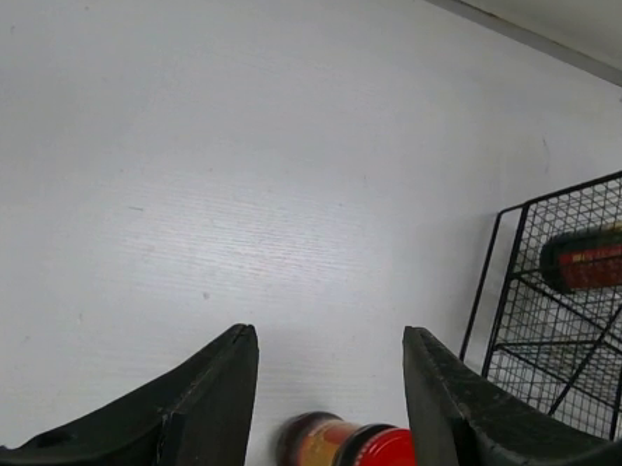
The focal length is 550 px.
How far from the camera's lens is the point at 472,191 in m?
0.563

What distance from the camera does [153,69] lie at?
0.442m

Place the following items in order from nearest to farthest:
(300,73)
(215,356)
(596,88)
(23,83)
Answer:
(215,356) < (23,83) < (300,73) < (596,88)

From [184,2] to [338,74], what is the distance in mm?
144

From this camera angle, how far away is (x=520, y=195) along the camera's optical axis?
0.592 metres

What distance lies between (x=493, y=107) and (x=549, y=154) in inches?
3.71

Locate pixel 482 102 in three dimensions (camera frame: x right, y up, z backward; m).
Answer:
(0.186, 0.141, -0.593)

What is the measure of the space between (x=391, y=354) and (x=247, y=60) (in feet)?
0.930

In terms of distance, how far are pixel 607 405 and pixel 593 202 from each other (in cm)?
23.8

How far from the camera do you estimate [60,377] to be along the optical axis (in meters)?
0.371

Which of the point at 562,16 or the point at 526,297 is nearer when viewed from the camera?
the point at 526,297

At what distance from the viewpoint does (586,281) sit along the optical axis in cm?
47.5

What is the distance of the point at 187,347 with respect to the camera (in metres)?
0.410

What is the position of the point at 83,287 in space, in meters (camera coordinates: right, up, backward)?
(-0.157, -0.038, -0.389)

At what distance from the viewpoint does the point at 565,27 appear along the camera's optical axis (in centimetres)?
65.4

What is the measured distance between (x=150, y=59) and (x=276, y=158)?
122 mm

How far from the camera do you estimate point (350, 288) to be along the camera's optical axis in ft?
1.570

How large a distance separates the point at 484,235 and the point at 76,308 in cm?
38.5

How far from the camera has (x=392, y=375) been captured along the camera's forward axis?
48.0 cm

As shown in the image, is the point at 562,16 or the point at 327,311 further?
the point at 562,16

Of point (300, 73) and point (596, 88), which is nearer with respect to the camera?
point (300, 73)

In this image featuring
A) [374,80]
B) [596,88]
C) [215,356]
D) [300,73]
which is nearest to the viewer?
[215,356]

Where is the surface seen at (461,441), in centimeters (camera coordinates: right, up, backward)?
(2.0, -2.8, -7.0)
